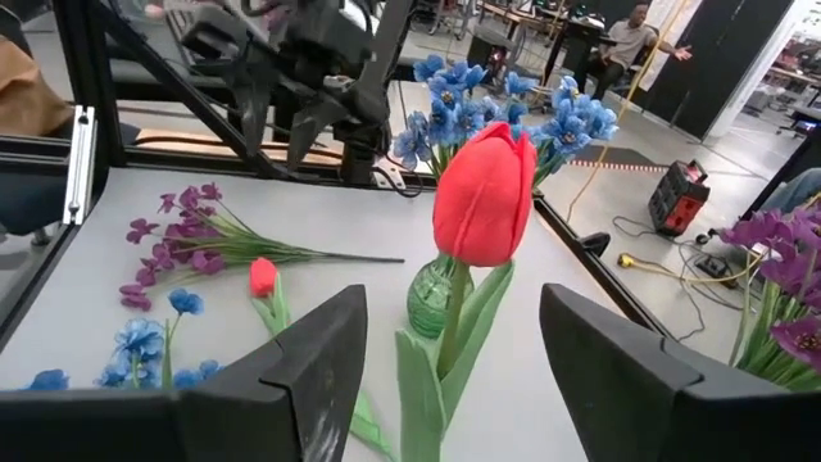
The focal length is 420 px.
(1) Which way, right or left in the camera view, would the purple bloom at (797, 335) need to slide to close the horizontal gap with the green vase at (429, 293)? Answer in JSON.
Solution: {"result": "left"}
(2) Someone told to hand over the right one of the purple bloom at (797, 335) and the long leaf at (482, 302), as seen in this photo, gives the purple bloom at (797, 335). Was that wrong? Answer in JSON.
Solution: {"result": "no"}
